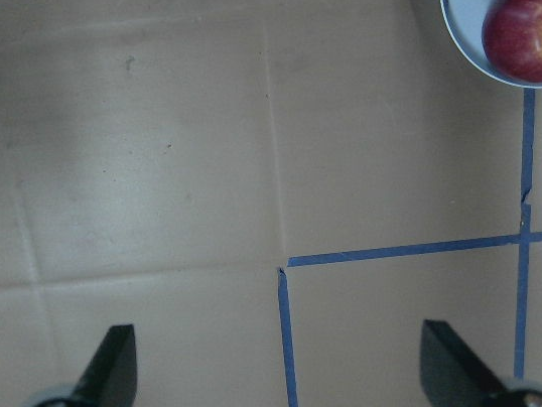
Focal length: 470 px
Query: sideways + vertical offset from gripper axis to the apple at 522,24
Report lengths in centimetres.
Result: 19.3 centimetres to the right; 14.2 centimetres up
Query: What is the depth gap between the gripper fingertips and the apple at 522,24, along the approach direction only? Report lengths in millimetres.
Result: 199 millimetres
